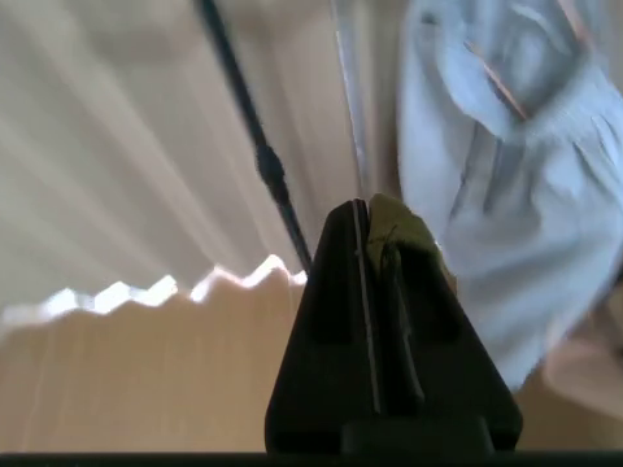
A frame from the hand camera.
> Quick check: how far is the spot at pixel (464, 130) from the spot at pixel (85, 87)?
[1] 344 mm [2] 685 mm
2
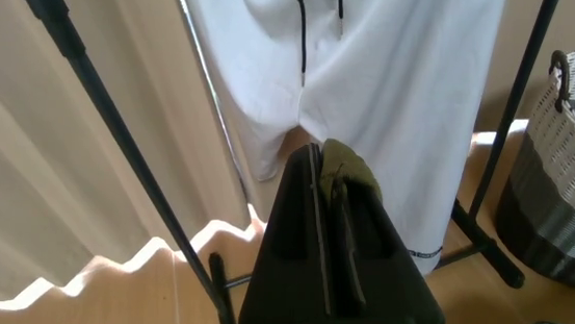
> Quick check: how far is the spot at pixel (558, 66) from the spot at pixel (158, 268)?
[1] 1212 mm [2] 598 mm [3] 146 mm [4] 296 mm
1
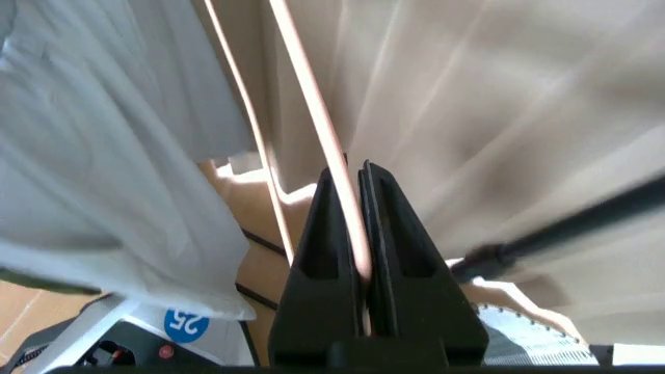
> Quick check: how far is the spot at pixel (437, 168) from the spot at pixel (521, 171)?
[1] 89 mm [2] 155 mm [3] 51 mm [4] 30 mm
2
